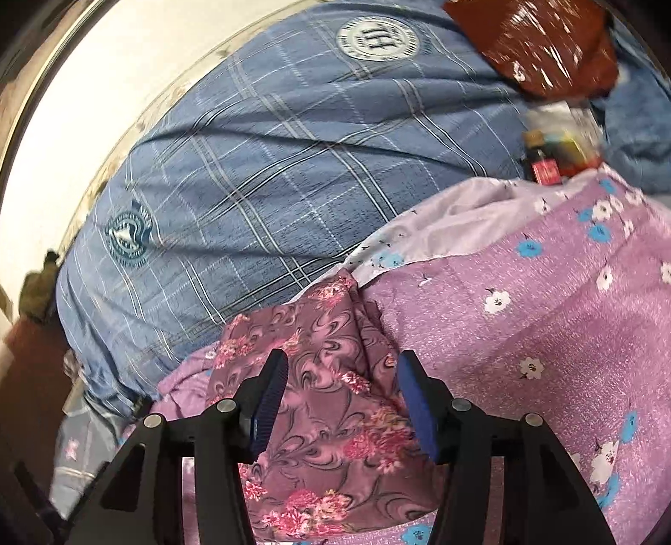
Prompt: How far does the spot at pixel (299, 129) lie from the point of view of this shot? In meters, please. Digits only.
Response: 0.306

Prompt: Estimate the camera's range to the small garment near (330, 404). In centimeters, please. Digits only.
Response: 18.2

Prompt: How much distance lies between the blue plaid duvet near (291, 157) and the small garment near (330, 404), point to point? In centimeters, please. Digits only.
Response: 29.7

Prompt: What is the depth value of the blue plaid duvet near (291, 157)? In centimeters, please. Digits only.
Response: 32.4

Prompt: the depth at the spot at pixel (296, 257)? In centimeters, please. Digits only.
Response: 35.7

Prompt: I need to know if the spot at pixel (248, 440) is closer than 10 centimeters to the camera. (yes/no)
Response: Yes

